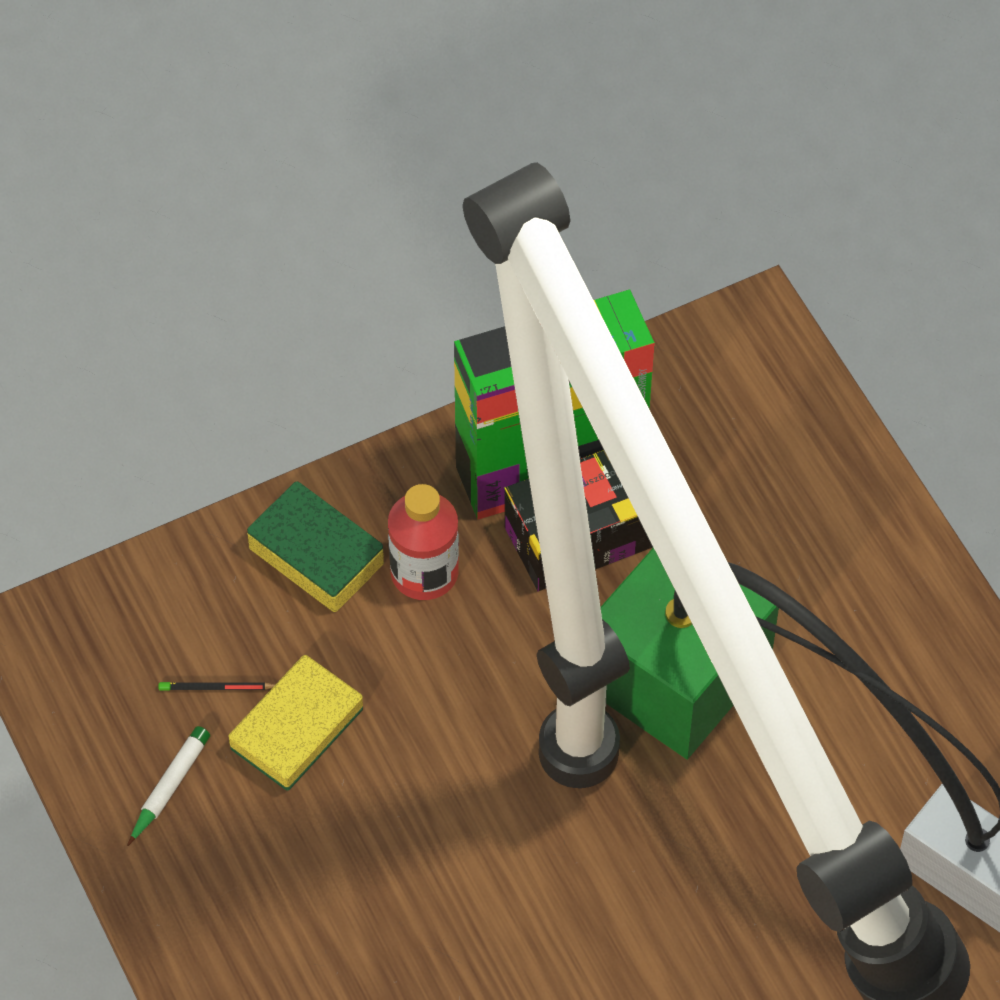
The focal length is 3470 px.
[request] Find the distance between the sponge at (296, 722) and the camera. Answer in a sentence.
[reply] The sponge at (296, 722) is at a depth of 3.00 meters.
[request] What's the length of the vector from the marker at (171, 780) to the sponge at (296, 722)? Reply in plain English.
[reply] Straight-line distance, the marker at (171, 780) to the sponge at (296, 722): 0.12 meters.
[request] Work out how far the marker at (171, 780) is from the camera's viewpoint. Answer in a sentence.
[reply] The camera sees the marker at (171, 780) at a depth of 2.99 meters.
[request] Which sits further from the lens, point (953, 939) or point (857, 790)? Answer in a sentence.
[reply] Checking point (857, 790) against point (953, 939), the farther from the camera turns out to be point (857, 790).
[request] Checking: how far is the bottle at (423, 544) from my camera right now? Answer in a sentence.
[reply] The distance from the camera to the bottle at (423, 544) is 3.02 meters.
[request] Figure out whether point (655, 829) or point (956, 969) is nearer the camera. Answer in a sentence.
[reply] Point (956, 969) and point (655, 829) differ in depth, and the closer of them is point (956, 969).
[request] For this image, determine the depth of point (428, 495). Answer in a sentence.
[reply] The estimated depth of point (428, 495) from the camera is 3.00 meters.
[request] Please compute the straight-line distance between point (655, 829) and the bottle at (423, 544). Answer in a sentence.
[reply] The vector from point (655, 829) to the bottle at (423, 544) has a length of 0.32 meters.
